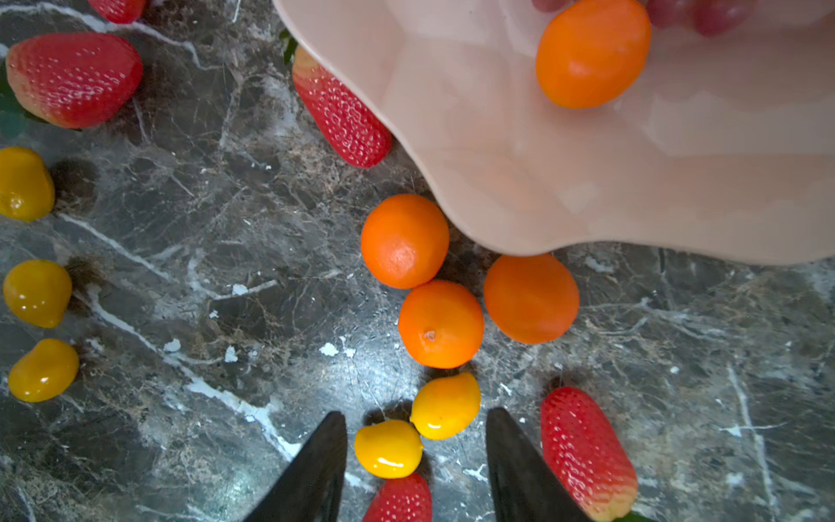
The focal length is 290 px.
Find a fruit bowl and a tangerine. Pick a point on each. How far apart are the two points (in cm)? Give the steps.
Fruit bowl: pixel (697, 165), depth ≈ 11.7 cm
Tangerine: pixel (532, 294), depth ≈ 13.0 cm
Gap across the image ≈ 7.9 cm
Depth gap = 13.0 - 11.7 = 1.3 cm
Total distance = sqrt(gap across the image^2 + depth gap^2) = sqrt(7.9^2 + 1.3^2) = 8.0 cm
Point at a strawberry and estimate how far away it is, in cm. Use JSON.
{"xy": [74, 73], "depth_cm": 14.5}
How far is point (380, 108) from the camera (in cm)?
10.6
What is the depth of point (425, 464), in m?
0.18
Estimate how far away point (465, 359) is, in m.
0.14
